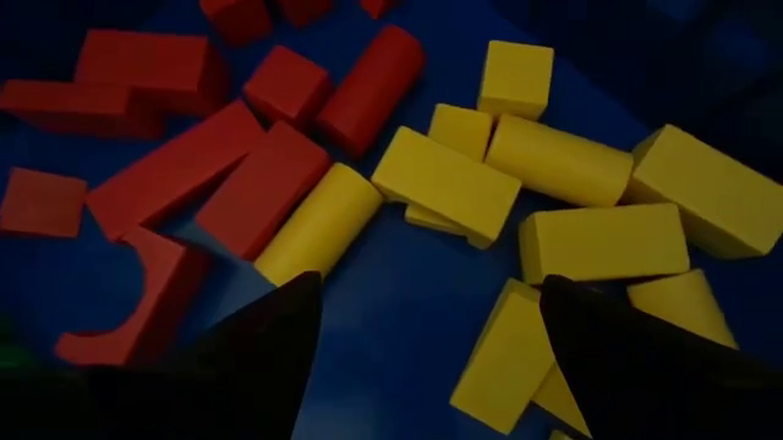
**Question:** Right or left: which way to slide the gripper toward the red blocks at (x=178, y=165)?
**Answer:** left

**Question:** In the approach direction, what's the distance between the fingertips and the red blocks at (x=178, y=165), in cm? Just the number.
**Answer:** 9.1

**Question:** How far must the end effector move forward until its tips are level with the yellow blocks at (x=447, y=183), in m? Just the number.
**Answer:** 0.074

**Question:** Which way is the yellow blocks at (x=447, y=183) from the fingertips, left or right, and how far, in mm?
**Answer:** 12 right

